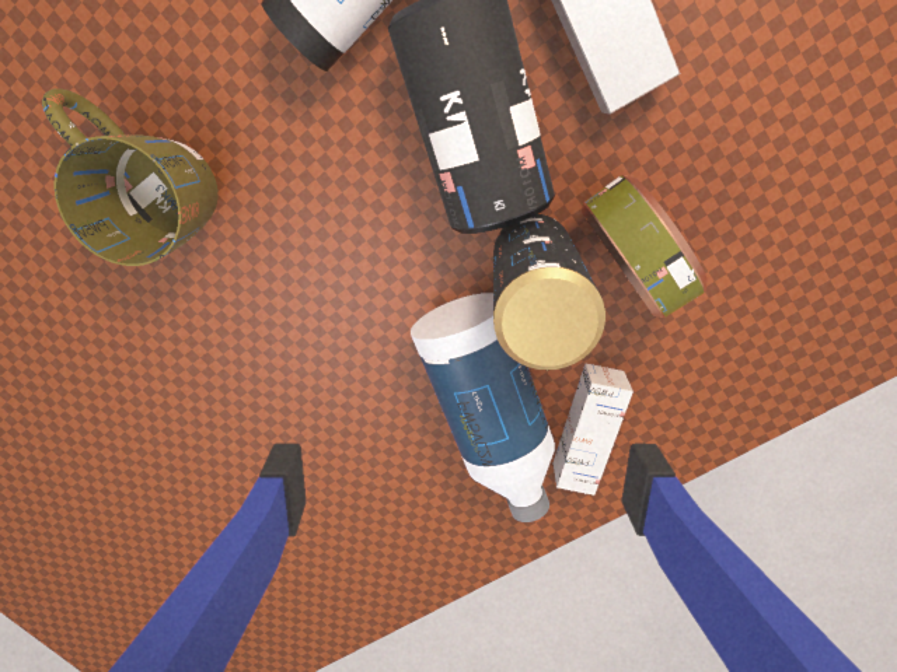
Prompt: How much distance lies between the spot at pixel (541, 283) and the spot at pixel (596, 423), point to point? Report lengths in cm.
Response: 17.8

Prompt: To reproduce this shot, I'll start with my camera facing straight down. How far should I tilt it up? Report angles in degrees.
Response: 24

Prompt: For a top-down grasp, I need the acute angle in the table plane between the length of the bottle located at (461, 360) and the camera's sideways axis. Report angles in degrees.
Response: 70

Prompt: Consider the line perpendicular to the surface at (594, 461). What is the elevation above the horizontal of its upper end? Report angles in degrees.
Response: 90

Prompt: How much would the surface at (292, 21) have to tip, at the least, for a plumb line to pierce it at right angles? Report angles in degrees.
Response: 0

